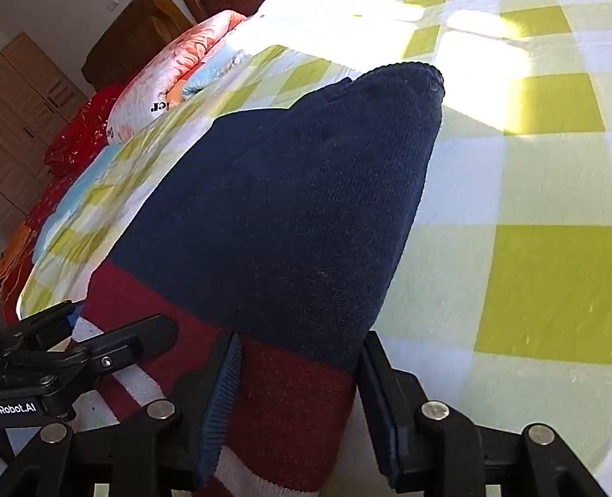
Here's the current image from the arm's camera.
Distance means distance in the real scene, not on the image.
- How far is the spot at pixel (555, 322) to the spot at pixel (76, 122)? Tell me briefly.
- I'd say 2798 millimetres.
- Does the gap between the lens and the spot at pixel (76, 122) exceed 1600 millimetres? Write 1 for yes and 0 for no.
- 1
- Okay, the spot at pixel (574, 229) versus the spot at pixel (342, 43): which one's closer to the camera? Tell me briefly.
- The spot at pixel (574, 229) is closer.
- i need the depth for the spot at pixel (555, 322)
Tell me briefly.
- Estimated at 113 millimetres.
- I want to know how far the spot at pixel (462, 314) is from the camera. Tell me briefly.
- That's 137 millimetres.
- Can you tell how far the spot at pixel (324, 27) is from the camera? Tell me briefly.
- It's about 439 millimetres away.
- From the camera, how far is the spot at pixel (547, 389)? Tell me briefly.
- Roughly 100 millimetres from the viewpoint.
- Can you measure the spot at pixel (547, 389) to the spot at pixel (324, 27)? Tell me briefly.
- ~492 millimetres
